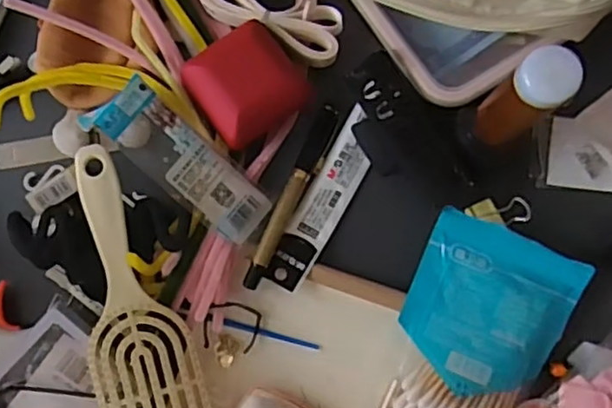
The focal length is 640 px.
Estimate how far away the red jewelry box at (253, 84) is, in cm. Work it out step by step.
Opposite edges: (217, 40), (280, 124)
Physical size across the line of sight ≈ 7.3 cm
Size in pixels = √((280 - 217)² + (124 - 40)²) = 105 px
Depth = focal length × physical size / size in pixels = 640 × 7.3 / 105 = 44.5 cm
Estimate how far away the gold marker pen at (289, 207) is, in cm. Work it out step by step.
Opposite edges: (333, 107), (249, 290)
Physical size across the line of sight ≈ 13.8 cm
Size in pixels = √((333 - 249)² + (290 - 107)²) = 201 px
Depth = focal length × physical size / size in pixels = 640 × 13.8 / 201 = 43.9 cm
